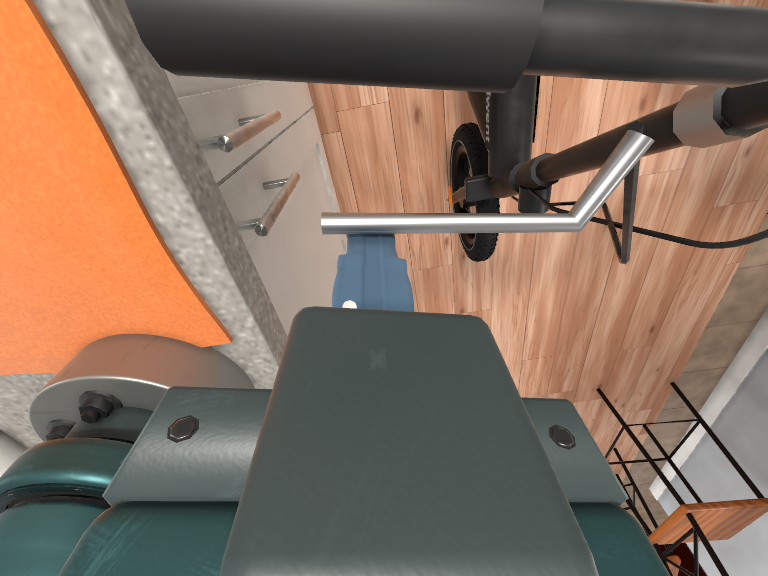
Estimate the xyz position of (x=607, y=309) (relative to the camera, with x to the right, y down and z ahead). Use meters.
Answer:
(1.002, 0.096, 1.457)

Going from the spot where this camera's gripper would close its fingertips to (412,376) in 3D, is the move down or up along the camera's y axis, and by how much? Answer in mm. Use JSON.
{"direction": "down", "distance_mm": 38}

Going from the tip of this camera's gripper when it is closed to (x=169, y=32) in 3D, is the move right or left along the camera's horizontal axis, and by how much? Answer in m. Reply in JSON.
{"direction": "left", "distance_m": 0.053}

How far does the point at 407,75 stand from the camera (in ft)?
0.338

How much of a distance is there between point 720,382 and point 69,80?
8.657 feet

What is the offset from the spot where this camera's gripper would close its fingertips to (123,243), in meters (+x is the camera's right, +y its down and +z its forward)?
(-0.154, 0.000, 0.035)

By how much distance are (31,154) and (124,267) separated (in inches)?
2.82

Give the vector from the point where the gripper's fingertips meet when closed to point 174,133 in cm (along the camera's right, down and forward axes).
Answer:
(-11.4, -6.2, 2.0)

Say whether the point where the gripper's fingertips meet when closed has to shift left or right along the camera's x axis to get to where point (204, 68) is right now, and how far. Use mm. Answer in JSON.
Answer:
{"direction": "left", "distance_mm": 49}

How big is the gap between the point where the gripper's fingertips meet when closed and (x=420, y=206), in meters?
1.025

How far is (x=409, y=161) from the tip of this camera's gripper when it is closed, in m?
0.977

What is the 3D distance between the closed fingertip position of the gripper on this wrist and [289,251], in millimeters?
358

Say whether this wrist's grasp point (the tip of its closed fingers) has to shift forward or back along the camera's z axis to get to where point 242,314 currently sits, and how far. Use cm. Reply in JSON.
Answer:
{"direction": "forward", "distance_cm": 7.6}

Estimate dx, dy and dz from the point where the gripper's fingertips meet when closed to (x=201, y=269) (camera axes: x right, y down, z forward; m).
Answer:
(-0.116, 0.015, 0.053)

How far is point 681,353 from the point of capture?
5.394 feet

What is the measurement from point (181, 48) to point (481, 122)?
674 mm

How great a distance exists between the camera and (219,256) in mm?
215

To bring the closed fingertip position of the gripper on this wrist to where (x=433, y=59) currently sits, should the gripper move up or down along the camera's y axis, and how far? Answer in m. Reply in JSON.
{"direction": "up", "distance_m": 0.041}

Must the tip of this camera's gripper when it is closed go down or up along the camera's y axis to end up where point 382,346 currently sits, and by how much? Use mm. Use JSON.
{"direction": "down", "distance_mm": 35}

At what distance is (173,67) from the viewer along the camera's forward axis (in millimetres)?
101
